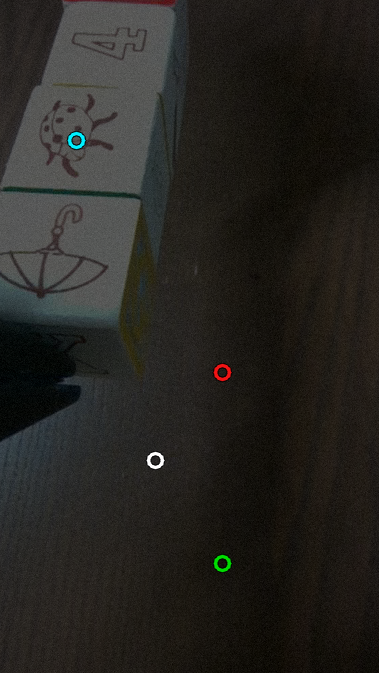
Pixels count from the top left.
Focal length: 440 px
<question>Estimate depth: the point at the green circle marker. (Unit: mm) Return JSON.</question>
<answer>{"answer_mm": 203}</answer>
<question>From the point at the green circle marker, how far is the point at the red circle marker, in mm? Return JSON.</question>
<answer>{"answer_mm": 94}</answer>
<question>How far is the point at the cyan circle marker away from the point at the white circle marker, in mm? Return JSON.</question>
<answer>{"answer_mm": 159}</answer>
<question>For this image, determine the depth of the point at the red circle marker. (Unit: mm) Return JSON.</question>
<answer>{"answer_mm": 233}</answer>
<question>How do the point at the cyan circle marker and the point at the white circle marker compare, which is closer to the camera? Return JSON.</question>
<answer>{"answer": "point at the cyan circle marker"}</answer>
